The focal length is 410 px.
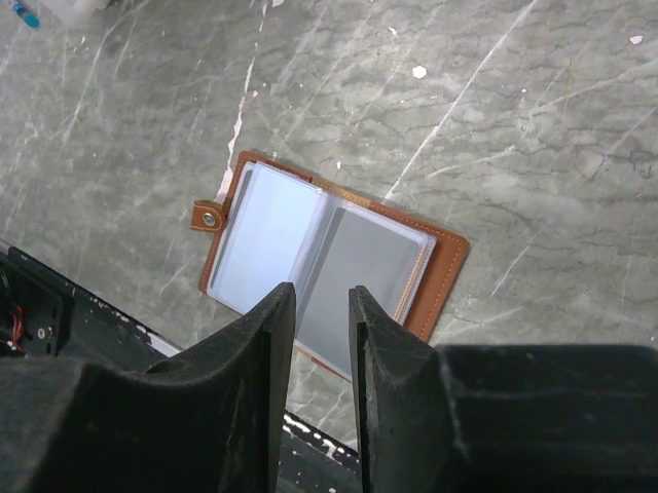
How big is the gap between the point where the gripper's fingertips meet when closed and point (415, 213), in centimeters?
9.5

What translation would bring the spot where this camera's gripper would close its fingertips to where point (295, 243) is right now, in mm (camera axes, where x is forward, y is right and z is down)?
(99, -22, -17)

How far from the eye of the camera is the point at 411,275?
0.214 metres

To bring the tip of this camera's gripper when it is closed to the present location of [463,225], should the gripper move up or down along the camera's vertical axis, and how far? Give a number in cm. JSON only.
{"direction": "up", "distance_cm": 2.6}

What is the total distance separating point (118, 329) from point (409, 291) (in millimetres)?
258

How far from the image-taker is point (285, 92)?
26.0 cm

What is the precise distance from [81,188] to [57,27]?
0.153 meters

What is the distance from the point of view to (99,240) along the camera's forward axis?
1.141ft

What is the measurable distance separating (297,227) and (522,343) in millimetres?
139

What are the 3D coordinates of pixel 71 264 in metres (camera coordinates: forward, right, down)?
(0.367, -0.243, 0.019)

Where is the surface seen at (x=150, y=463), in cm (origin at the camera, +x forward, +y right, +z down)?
(4.5, -2.1, 2.5)

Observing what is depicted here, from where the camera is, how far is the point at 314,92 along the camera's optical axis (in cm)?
25.1

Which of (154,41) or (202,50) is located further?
(154,41)

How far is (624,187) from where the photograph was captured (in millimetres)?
181

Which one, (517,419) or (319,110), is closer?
(517,419)

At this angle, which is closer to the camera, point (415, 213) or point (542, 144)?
point (542, 144)

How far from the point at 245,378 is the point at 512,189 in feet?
0.568

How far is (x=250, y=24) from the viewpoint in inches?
10.66

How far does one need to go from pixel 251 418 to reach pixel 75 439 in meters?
0.050

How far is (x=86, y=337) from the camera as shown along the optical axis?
35.7cm

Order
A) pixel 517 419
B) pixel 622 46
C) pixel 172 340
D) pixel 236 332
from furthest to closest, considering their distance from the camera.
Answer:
pixel 172 340 > pixel 622 46 > pixel 236 332 > pixel 517 419

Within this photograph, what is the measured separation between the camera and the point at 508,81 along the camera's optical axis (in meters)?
0.201

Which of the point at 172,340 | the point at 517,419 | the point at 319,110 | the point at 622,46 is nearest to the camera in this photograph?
the point at 517,419

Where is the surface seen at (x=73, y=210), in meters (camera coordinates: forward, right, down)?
(0.363, -0.239, -0.030)

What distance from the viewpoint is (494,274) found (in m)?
0.207

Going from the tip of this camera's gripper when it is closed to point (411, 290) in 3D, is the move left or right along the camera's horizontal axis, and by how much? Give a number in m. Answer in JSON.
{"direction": "right", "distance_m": 0.043}

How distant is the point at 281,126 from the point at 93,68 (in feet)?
0.684
